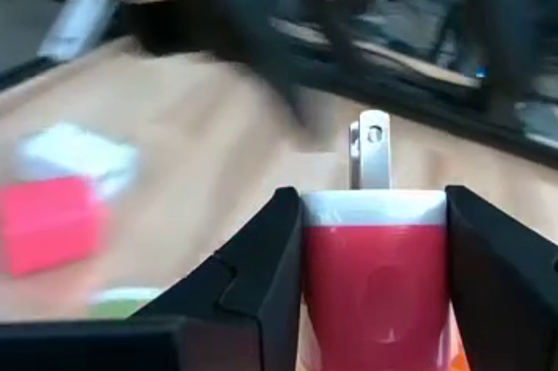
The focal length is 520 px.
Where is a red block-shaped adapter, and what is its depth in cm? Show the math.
Position in the image: (46, 211)
Edge pixels: (43, 181), (56, 265)
Size in the image = √((56 − 43)² + (265 − 181)²) = 85 px
Real size ≈ 3.9 cm
Depth = focal length × real size ÷ size in the image = 520 × 3.9 ÷ 85 = 23.9 cm
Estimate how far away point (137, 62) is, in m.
0.447
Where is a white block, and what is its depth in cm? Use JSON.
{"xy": [66, 151], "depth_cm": 28.0}
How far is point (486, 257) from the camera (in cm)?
7.8
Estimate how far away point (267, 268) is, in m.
0.072
